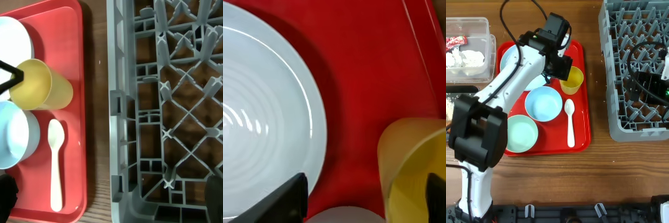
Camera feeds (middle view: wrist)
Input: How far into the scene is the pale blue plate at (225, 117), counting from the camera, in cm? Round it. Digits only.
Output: 18
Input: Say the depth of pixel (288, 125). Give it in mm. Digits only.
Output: 173
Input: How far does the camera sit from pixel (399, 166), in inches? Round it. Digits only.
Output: 3
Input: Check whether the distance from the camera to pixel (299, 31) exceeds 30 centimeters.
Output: No
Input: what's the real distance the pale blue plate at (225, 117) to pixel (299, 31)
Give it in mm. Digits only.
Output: 90
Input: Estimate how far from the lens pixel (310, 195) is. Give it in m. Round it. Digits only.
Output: 0.18
